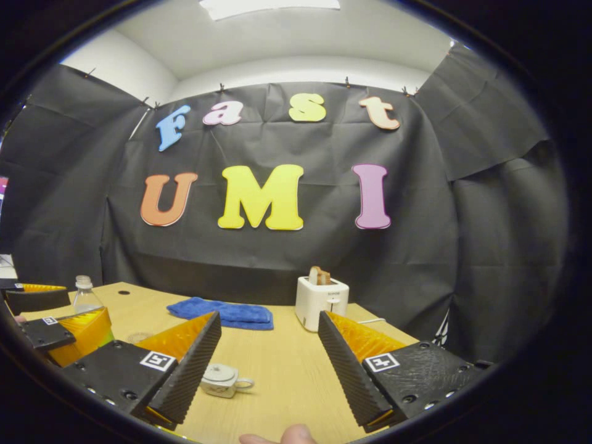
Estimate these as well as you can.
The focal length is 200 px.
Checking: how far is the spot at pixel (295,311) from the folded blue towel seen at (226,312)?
Looks like 274mm.
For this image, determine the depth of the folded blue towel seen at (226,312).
Roughly 563mm from the viewpoint.
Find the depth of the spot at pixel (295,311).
That's 698mm.
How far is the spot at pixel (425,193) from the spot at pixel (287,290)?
~777mm
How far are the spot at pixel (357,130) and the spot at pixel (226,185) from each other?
Estimated: 712mm.
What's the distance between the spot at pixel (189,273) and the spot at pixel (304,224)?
It comes to 554mm.
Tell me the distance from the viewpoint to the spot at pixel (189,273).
Roughly 732mm from the viewpoint.
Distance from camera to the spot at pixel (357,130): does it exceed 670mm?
Yes.
